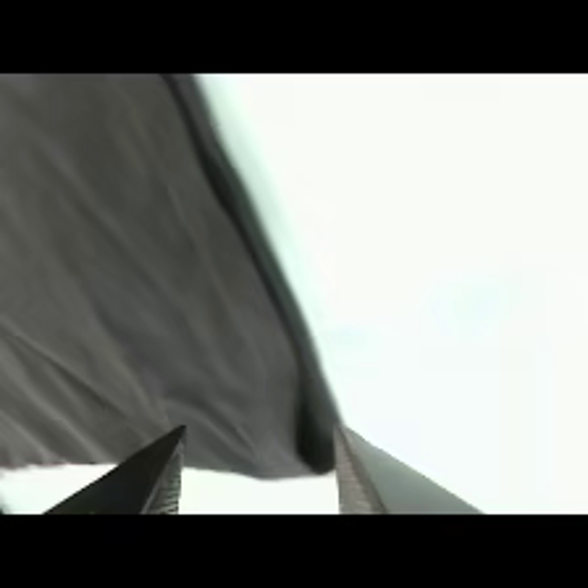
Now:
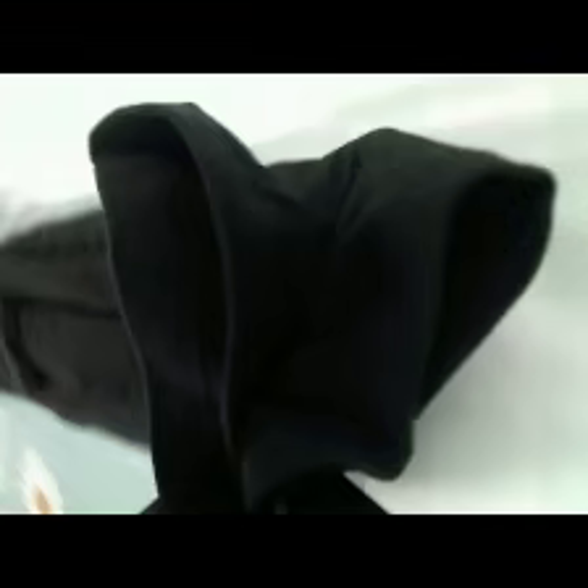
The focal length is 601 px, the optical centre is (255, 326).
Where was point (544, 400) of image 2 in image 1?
out of view
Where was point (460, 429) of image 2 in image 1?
out of view
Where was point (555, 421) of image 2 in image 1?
out of view
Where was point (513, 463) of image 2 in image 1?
out of view
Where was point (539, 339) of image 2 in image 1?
out of view
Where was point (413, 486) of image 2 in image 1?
out of view
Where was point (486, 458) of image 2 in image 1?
out of view
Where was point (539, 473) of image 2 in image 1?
out of view
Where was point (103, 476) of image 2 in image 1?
out of view
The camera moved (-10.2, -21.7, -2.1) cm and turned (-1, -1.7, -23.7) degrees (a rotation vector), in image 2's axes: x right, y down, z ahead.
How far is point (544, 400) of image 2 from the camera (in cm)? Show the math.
In image 1: out of view, so can't triangulate
Depth by eye ≈ 19.2 cm
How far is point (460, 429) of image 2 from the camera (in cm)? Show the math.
In image 1: out of view, so can't triangulate
Depth by eye ≈ 21.8 cm
